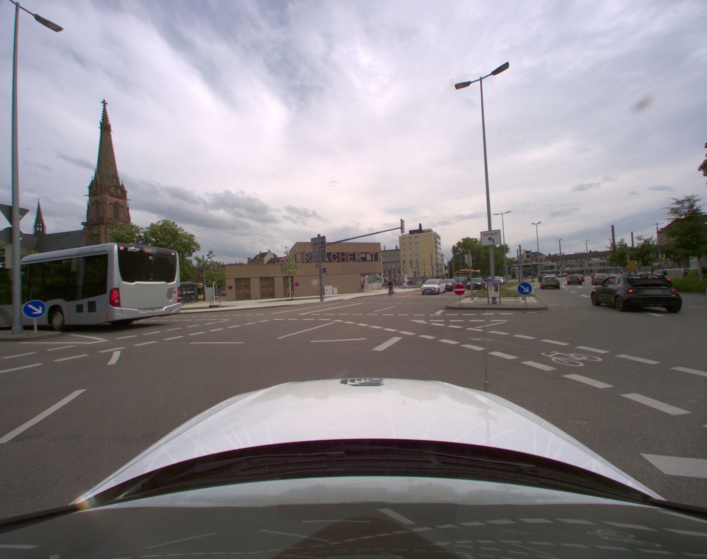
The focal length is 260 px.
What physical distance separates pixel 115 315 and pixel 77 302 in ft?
6.92

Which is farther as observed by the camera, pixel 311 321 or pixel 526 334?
pixel 311 321

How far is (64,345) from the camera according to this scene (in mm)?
7451

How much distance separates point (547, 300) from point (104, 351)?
20417mm

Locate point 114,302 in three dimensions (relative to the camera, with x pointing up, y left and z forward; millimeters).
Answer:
(-823, 8290, 9009)

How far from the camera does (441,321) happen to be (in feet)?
31.5

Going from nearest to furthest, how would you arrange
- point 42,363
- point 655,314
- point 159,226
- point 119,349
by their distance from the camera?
point 42,363 → point 119,349 → point 655,314 → point 159,226

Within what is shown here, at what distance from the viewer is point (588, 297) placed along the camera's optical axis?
17003 mm

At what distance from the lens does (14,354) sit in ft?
21.2

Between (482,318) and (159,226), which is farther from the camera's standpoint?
(159,226)

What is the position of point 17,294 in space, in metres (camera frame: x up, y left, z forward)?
(-0.56, 12.05, 9.34)

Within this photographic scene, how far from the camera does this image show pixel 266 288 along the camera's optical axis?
1391 inches

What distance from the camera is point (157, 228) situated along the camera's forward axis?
66.1m

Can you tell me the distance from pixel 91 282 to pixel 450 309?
14974 mm

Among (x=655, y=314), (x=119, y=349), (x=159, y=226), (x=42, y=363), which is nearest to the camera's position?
(x=42, y=363)

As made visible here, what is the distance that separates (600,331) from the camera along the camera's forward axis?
700 cm

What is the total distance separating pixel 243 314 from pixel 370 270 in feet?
91.2

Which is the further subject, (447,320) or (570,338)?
(447,320)

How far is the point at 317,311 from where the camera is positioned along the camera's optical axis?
47.2 feet

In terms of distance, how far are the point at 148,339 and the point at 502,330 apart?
10.4 meters

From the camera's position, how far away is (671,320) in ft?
27.4

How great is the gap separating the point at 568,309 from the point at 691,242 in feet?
54.2

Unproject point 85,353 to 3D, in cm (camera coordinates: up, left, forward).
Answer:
(-178, 649, 629)
